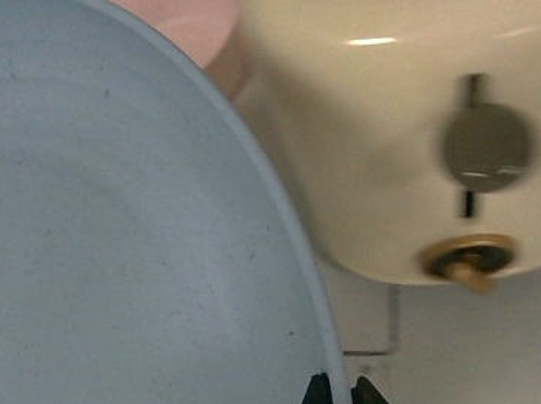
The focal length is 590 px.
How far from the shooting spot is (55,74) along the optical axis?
14.5 centimetres

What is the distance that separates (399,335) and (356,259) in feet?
0.153

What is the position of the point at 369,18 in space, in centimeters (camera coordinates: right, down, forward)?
(2.7, -4.9, 16.3)

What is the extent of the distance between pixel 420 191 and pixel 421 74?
4.8 centimetres

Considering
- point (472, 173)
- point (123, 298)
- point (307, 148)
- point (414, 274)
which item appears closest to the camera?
point (123, 298)

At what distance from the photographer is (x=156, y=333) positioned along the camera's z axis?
12.5 cm

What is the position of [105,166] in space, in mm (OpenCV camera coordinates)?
(-38, -8, 139)

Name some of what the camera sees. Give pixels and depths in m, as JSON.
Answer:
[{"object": "cream toaster", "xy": [475, 86], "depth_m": 0.164}, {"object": "light blue plate", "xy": [45, 308], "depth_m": 0.137}]

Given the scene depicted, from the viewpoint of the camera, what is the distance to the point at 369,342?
27.1 centimetres

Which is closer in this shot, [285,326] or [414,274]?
[285,326]

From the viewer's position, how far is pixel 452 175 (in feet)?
0.521

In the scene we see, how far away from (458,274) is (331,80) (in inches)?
4.05

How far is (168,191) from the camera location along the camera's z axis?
12.9 centimetres

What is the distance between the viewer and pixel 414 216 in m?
0.212

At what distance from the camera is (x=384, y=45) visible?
161 millimetres

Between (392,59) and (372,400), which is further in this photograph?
(392,59)

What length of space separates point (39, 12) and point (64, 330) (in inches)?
2.91

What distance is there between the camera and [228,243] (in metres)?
0.119
